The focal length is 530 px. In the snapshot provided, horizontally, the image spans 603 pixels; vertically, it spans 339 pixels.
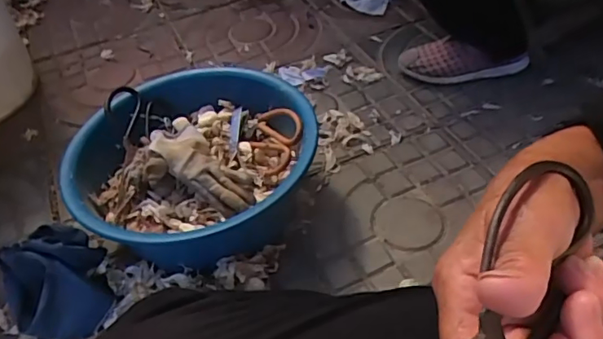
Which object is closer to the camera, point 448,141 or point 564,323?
point 564,323

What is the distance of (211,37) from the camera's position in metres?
1.056

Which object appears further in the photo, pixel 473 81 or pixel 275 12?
pixel 275 12

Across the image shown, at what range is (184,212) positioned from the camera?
26.74 inches

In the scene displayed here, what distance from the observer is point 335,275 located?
2.280ft

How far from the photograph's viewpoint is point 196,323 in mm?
280

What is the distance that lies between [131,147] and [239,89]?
0.174 meters

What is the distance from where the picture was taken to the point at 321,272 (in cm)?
69.9

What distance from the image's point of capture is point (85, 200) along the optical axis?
2.230ft

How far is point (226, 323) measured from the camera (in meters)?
0.278

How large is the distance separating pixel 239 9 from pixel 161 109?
0.395m

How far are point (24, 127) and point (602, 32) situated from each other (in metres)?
1.025

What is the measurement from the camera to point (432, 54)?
34.47 inches

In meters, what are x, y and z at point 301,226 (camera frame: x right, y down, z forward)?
(0.001, 0.080, 0.740)

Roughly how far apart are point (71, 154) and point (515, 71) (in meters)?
0.696

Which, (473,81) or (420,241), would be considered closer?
(420,241)

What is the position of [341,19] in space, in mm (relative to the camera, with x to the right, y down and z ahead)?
(78, -290, 1030)

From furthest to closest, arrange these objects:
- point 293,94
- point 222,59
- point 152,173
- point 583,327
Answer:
point 222,59
point 293,94
point 152,173
point 583,327

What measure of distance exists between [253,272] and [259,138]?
0.649 feet

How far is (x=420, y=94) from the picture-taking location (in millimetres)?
890

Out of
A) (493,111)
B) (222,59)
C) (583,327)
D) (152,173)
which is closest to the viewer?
(583,327)

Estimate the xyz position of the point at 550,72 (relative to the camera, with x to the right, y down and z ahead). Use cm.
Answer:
(41.2, -16.1, 88.0)

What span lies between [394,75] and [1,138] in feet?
2.303
